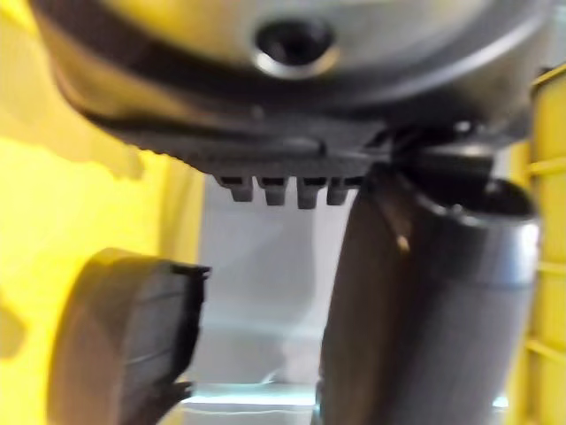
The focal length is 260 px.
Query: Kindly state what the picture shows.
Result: The picture shows a close, blurry view of dark mechanical parts in front of yellow surfaces and a grey, reflective area.
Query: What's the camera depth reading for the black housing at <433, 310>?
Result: About 4.3 cm
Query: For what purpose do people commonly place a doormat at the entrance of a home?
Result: A doormat allows people to wipe dirt and moisture from their shoes before they enter.
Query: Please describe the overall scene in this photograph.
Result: A dark, rounded device with a row of short black teeth along its underside fills the top of the view, with a shiny black cylindrical part at the right and a curved black piece at the lower left. Behind them are bright yellow surfaces on both sides and a grey, reflective area in the middle. The image is somewhat blurry.
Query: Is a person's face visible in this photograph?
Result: No, no face is visible.
